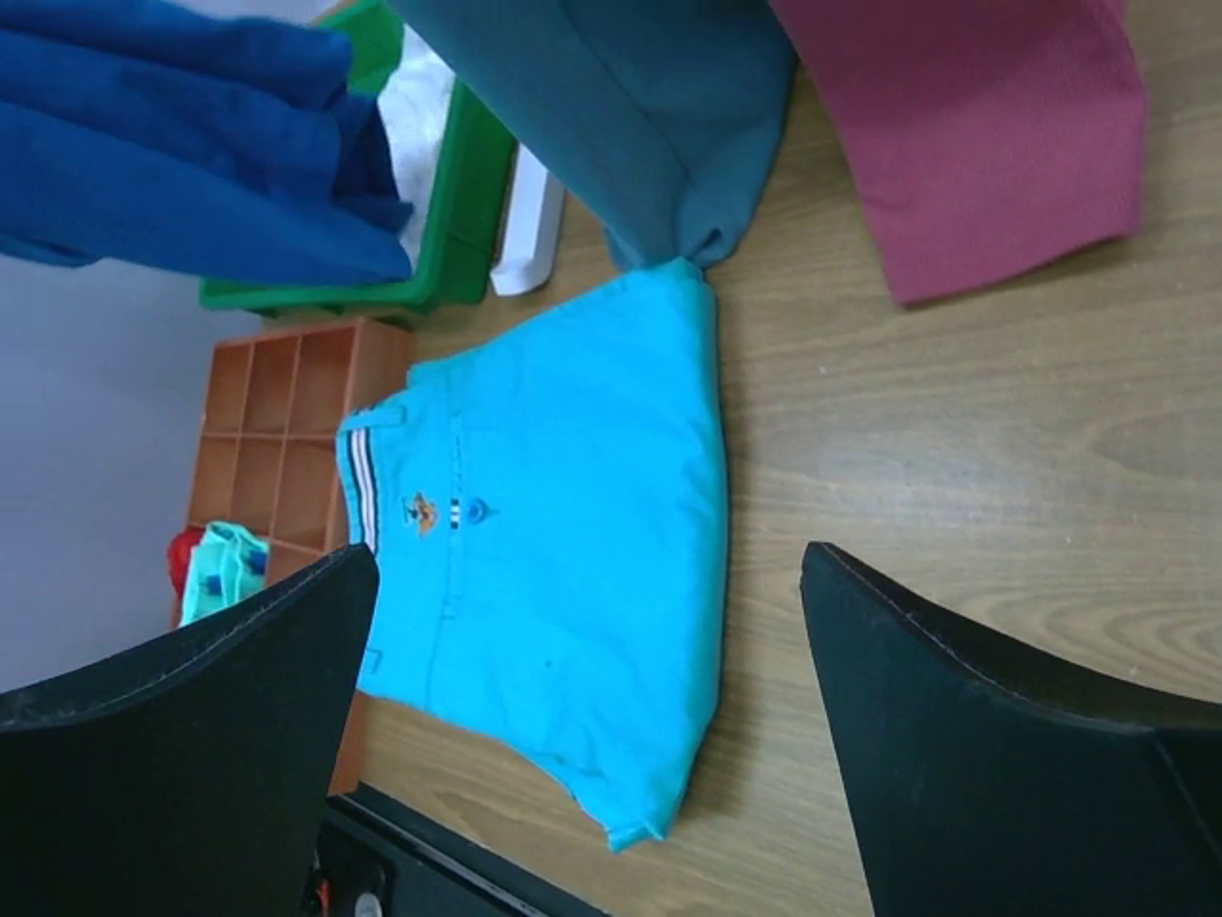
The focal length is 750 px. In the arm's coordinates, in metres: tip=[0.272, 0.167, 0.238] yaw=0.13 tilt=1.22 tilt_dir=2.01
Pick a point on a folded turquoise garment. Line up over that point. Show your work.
Folded turquoise garment: at (573, 440)
Spot straight below the gripper: (940, 600)
Error right in the image ≈ -0.179 m
Error up in the image ≈ 0.096 m
Image right, in the arm's axes = (cos(yaw), sin(yaw)) = (cos(0.13), sin(0.13)) = (0.992, 0.130)
Image up, in the arm's axes = (-sin(yaw), cos(yaw)) = (-0.130, 0.992)
Move = error right × image right + error up × image up = -0.179 × (0.992, 0.130) + 0.096 × (-0.130, 0.992) = (-0.190, 0.072) m
Target = tip + move = (0.272, 0.167) + (-0.190, 0.072) = (0.082, 0.239) m
Distance to move = √((-0.190)² + 0.072²) = 0.203 m
Lined up to begin with (within 0.02 m)? 0.203 ≥ 0.02, so no
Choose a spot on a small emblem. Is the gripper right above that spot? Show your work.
Small emblem: at (421, 511)
Spot straight below the gripper: (940, 600)
Error right in the image ≈ -0.315 m
Error up in the image ≈ 0.072 m
Image right, in the arm's axes = (cos(yaw), sin(yaw)) = (cos(0.13), sin(0.13)) = (0.992, 0.130)
Image up, in the arm's axes = (-sin(yaw), cos(yaw)) = (-0.130, 0.992)
Move = error right × image right + error up × image up = -0.315 × (0.992, 0.130) + 0.072 × (-0.130, 0.992) = (-0.322, 0.030) m
Target = tip + move = (0.272, 0.167) + (-0.322, 0.030) = (-0.050, 0.197) m
Distance to move = √((-0.322)² + 0.030²) = 0.323 m
Lined up (within 0.02 m)? 0.323 ≥ 0.02, so no
